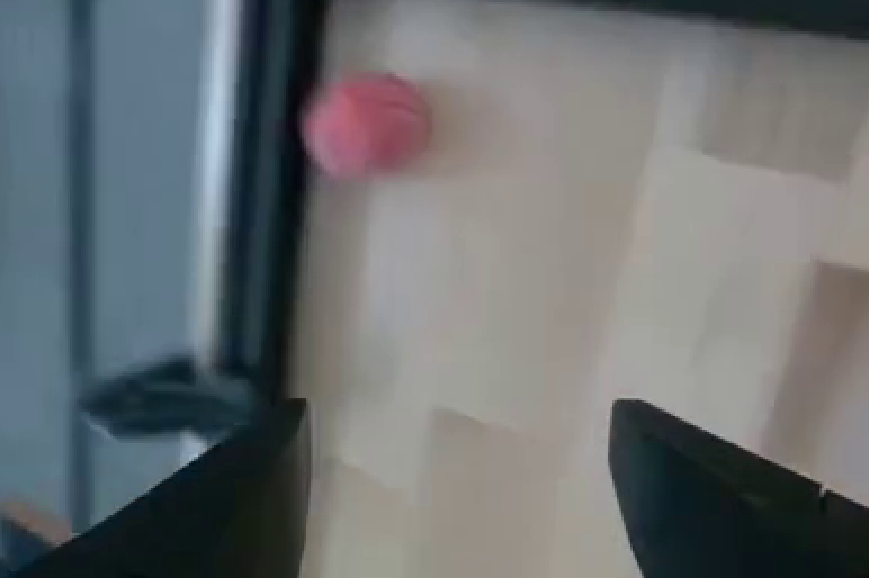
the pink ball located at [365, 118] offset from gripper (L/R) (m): left by 0.022
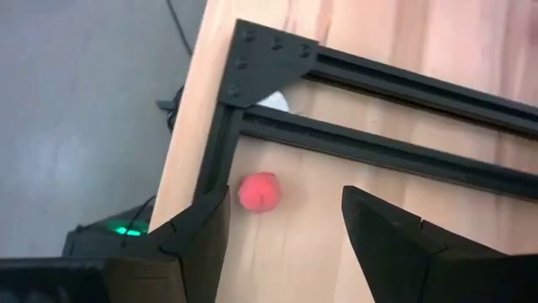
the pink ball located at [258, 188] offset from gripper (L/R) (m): left by 0.016
